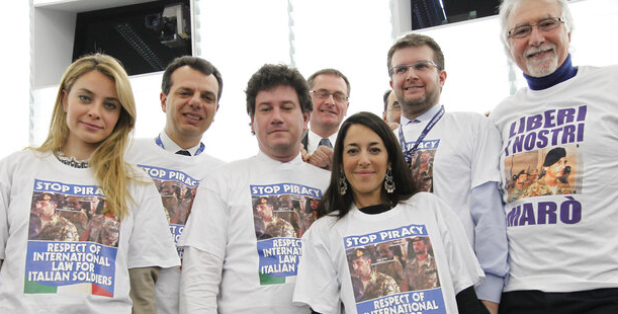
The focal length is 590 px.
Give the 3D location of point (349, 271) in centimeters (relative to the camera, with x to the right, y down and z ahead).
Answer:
(12, 34, 173)

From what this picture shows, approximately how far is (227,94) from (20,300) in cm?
365

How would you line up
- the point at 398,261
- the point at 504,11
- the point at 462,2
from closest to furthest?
the point at 398,261 → the point at 504,11 → the point at 462,2

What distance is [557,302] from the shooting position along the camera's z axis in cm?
164

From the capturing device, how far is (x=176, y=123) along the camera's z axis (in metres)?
2.26

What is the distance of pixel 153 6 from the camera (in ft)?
19.2

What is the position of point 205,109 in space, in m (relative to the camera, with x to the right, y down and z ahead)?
(-0.40, -0.18, 2.31)

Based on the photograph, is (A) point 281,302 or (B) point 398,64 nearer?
(A) point 281,302

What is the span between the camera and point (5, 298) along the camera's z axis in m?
1.65

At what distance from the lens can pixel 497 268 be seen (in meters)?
1.76

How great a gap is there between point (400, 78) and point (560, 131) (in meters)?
0.65

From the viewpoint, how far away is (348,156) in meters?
1.90

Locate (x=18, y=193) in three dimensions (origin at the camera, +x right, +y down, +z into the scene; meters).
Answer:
(-0.84, 0.11, 1.74)

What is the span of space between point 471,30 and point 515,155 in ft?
9.71

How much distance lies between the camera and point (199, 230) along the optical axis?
1.89m

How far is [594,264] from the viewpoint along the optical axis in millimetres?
1643

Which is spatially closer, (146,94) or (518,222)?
(518,222)

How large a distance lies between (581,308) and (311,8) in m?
4.05

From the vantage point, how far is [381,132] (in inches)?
75.3

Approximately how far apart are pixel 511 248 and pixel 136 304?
116 centimetres

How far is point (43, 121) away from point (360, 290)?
4907 mm

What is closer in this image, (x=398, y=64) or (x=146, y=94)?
(x=398, y=64)

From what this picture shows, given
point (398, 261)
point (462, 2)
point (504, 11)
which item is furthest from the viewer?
point (462, 2)
